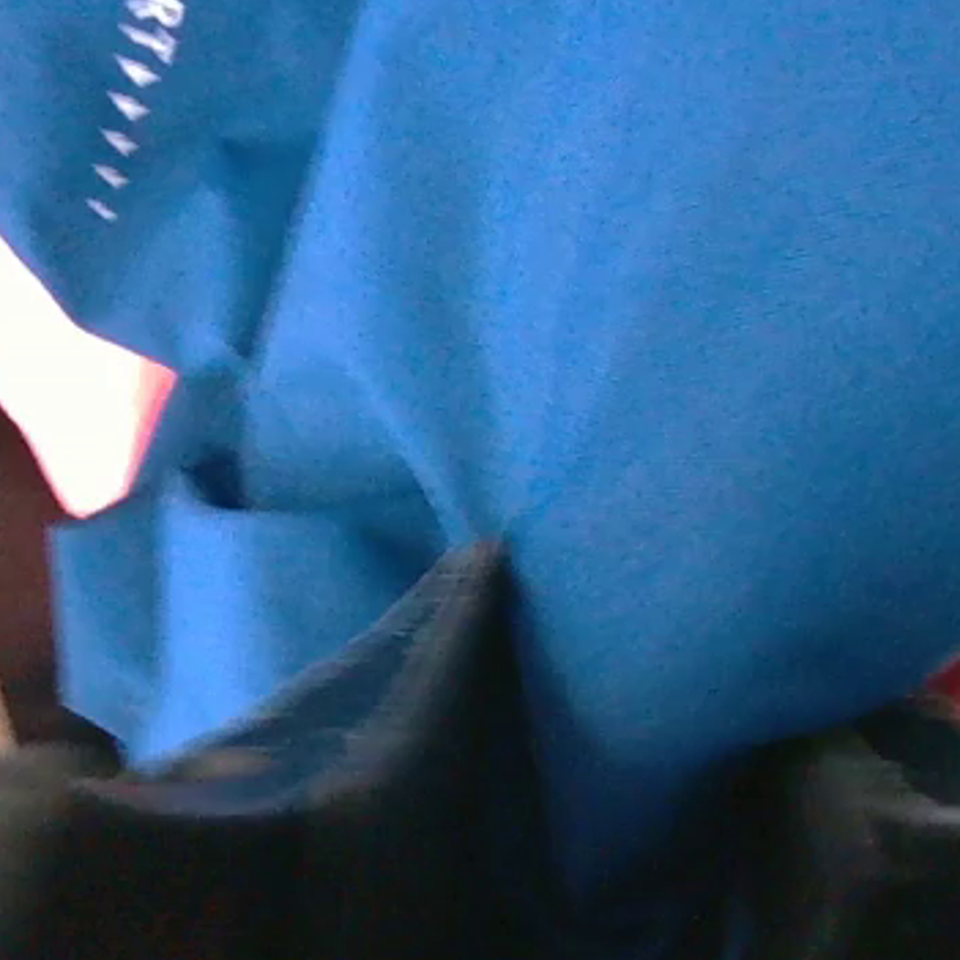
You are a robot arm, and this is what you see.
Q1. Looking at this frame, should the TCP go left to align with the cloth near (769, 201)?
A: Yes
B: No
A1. B

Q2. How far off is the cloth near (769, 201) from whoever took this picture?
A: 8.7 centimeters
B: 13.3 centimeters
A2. A

